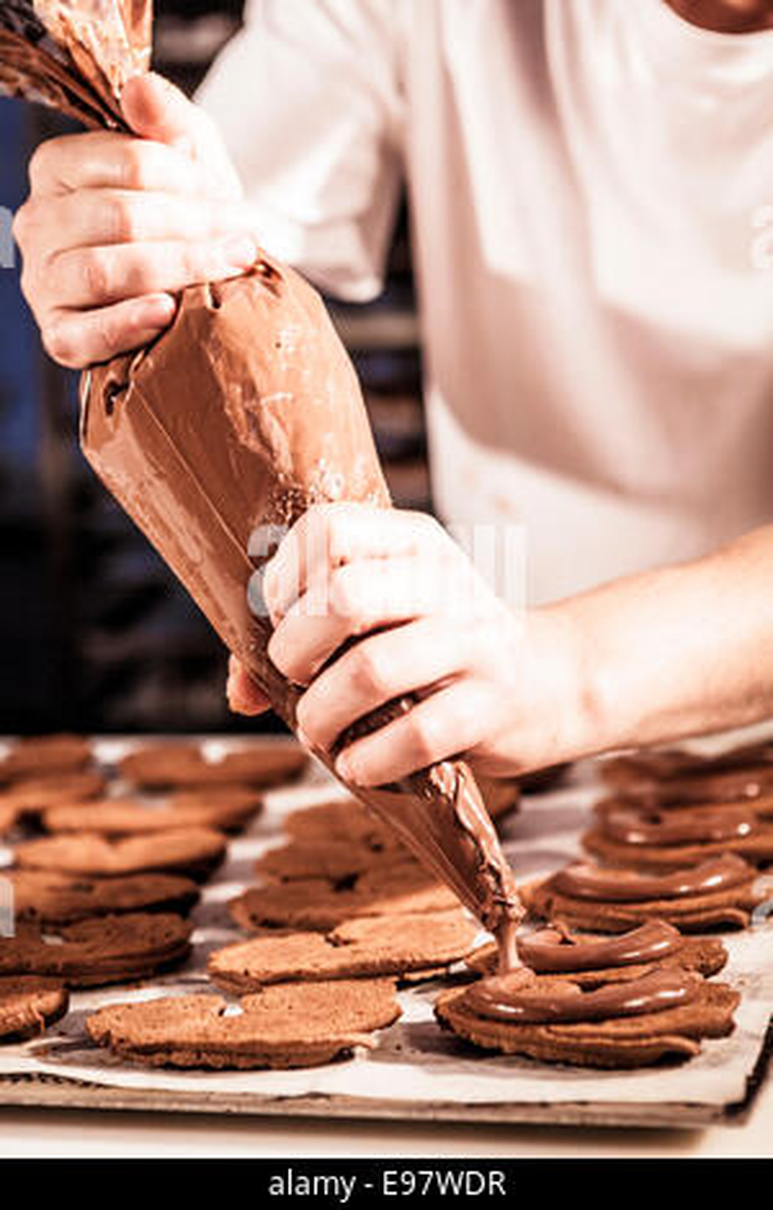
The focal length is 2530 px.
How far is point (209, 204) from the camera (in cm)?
99.2
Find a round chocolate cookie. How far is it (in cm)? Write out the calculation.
Position in the image: (253, 1028)
Edge pixels: (94, 1038), (398, 1015)
Apparent size = sqrt((398 - 94)**2 + (1038 - 1015)**2) = 305 px
True size ~ 11.5 cm
Depth = focal length * true size / apparent size = 2530 * 11.5 / 305 = 95.4 cm
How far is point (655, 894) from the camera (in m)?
1.082
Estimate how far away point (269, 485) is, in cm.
96.1
